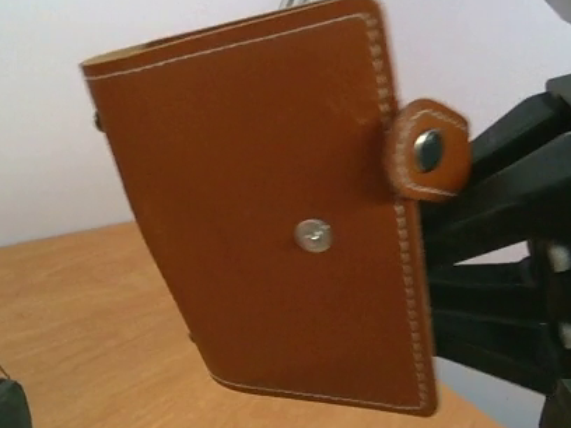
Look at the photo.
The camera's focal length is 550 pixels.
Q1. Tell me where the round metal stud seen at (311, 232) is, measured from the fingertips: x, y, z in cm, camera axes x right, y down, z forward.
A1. (0.6, -3.0, 3.2)

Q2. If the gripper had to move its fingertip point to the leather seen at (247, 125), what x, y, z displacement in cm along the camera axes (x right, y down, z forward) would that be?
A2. (-0.8, -5.4, 2.5)

